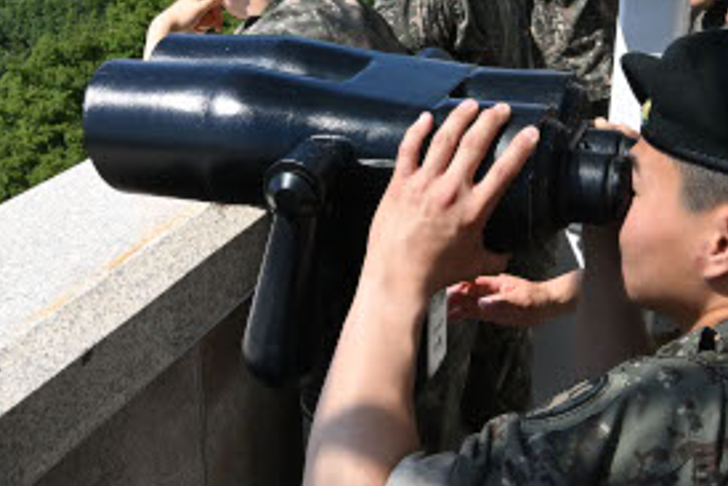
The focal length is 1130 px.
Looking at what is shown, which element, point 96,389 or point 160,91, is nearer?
point 160,91

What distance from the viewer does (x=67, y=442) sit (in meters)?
1.73

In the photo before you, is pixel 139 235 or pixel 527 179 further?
pixel 139 235

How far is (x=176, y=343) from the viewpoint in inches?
79.2

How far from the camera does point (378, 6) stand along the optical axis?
11.4ft

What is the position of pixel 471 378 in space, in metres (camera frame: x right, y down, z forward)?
(0.28, 0.36, 3.03)

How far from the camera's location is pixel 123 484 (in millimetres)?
1977

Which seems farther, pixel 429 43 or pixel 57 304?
pixel 429 43

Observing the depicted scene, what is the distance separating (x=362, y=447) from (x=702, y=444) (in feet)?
1.17

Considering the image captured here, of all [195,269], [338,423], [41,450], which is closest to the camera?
[338,423]

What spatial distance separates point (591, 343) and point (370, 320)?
58 centimetres

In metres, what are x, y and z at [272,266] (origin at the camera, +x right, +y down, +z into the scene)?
(-0.11, 0.03, 1.31)

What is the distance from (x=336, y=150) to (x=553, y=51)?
13.7ft

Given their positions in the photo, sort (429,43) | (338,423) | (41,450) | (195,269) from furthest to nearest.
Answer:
1. (429,43)
2. (195,269)
3. (41,450)
4. (338,423)

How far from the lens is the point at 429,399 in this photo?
2.24 metres

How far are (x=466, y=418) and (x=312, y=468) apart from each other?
186cm

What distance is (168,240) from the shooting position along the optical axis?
2.12 meters

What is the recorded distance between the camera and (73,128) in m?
31.8

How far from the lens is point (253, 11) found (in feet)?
9.37

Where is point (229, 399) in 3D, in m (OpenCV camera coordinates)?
(-0.27, 0.32, 2.30)

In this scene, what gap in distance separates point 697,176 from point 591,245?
0.38 meters

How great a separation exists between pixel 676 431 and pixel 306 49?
2.24 ft

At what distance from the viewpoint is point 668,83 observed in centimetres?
132
